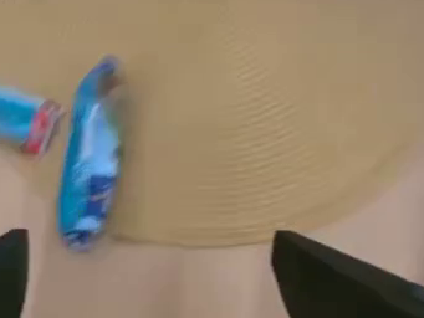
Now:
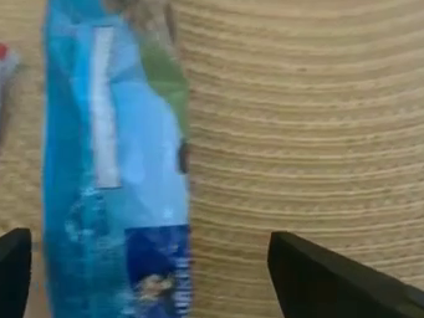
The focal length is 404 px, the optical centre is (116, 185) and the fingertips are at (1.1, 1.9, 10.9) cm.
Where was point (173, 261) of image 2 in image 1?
[105, 188]
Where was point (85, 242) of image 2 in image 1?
[75, 177]
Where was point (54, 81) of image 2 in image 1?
[74, 119]
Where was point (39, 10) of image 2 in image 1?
[76, 91]
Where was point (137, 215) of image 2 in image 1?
[96, 170]
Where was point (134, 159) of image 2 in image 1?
[98, 150]
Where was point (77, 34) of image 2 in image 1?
[86, 104]
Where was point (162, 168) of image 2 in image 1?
[107, 154]
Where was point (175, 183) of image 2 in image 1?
[112, 160]
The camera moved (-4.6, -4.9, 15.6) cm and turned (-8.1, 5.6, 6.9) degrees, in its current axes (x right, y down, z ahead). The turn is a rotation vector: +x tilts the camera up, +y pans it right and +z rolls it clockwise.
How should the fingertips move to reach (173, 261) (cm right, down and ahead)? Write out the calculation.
Match in image 1: (105, 188)
Lens distortion: small
Corrected for the turn = (105, 188) rotated by (8.1, -5.6, -6.9) degrees = (62, 134)
Shift in y = 134 − 261 = -127 px
Pixels from centre = 134 − 185 = -51 px
Depth = (focal length × move down − pixels from centre × move ahead) / shift = (404 × (-4.9) − (-51) × 15.6) / (-127) = (-1979.6 − (-795.6)) / (-127) = -1184 / (-127) = 9.3 cm
Right of the camera = (x − centre x) × depth / focal length = (173 − 116) × 9.3 / 404 = 1.3 cm
Down from the camera = (y − centre y) × depth / focal length = (261 − 185) × 9.3 / 404 = 1.7 cm
From the fingertips = (right, down, depth) − fingertips = (1.3, 1.7, 9.3) − (1.1, 1.9, 10.9) = (0.2, -0.2, -1.6) cm
Is that point where the fingertips would close? yes
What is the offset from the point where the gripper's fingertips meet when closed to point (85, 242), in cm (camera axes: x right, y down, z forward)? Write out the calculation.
Match in image 1: (75, 177)
Lens distortion: small
Corrected for the turn = (75, 177) rotated by (8.1, -5.6, -6.9) degrees = (30, 126)
Shift in y = 126 − 242 = -116 px
Pixels from centre = 126 − 185 = -59 px
Depth = (focal length × move down − pixels from centre × move ahead) / shift = (404 × (-4.9) − (-59) × 15.6) / (-116) = (-1979.6 − (-920.4)) / (-116) = -1059.2 / (-116) = 9.1 cm
Right of the camera = (x − centre x) × depth / focal length = (85 − 116) × 9.1 / 404 = -0.7 cm
Down from the camera = (y − centre y) × depth / focal length = (242 − 185) × 9.1 / 404 = 1.3 cm
From the fingertips = (right, down, depth) − fingertips = (-0.7, 1.3, 9.1) − (1.1, 1.9, 10.9) = (-1.8, -0.6, -1.8) cm
Is that point where the fingertips would close? maybe
